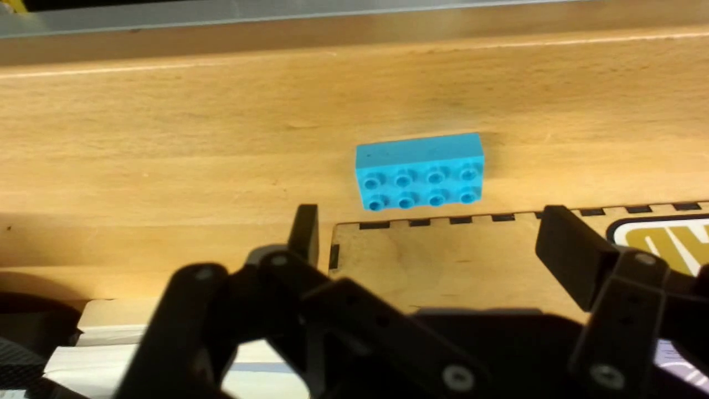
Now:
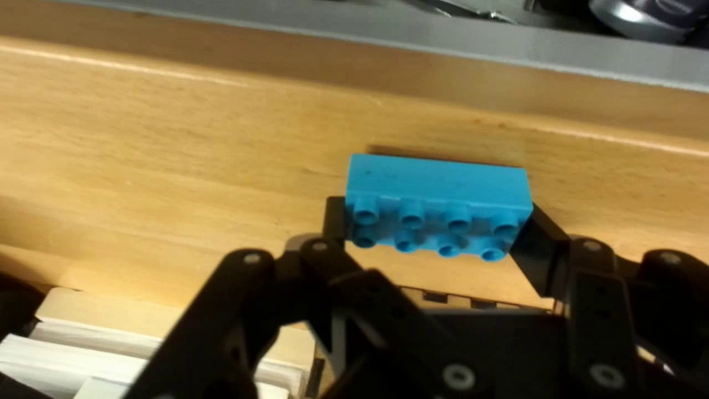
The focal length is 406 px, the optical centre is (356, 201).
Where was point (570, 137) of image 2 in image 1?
[483, 50]
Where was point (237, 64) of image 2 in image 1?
[219, 48]
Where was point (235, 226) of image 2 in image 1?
[241, 196]
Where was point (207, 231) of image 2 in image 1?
[218, 207]
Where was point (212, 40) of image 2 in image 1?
[195, 36]
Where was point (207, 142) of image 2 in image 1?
[206, 120]
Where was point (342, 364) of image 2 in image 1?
on the gripper
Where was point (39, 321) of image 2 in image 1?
[81, 333]
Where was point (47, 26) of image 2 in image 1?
[62, 51]
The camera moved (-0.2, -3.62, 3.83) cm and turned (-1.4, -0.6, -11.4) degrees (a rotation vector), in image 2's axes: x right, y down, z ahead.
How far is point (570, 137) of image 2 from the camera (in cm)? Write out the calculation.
In image 1: (483, 50)
Lens distortion: small
Without the rotation = (483, 50) rotated by (1.4, 0.6, 11.4) degrees = (517, 67)
Parallax in y = 67 - 137 = -70 px
Pixels from centre = 67 - 201 = -134 px
Depth = (focal length · move down - pixels from centre · move ahead) / parallax = (406 · (-3.62) - (-134) · 3.83) / (-70) = (-1469.72 - (-513.22)) / (-70) = -956.5 / (-70) = 13.7 cm
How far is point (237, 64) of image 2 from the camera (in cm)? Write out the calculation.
In image 1: (219, 48)
Lens distortion: small
Without the rotation = (219, 48) rotated by (1.4, 0.6, 11.4) degrees = (256, 13)
Parallax in y = 13 - 64 = -51 px
Pixels from centre = 13 - 201 = -188 px
Depth = (focal length · move down - pixels from centre · move ahead) / parallax = (406 · (-3.62) - (-188) · 3.83) / (-51) = (-1469.72 - (-720.04)) / (-51) = -749.68 / (-51) = 14.7 cm
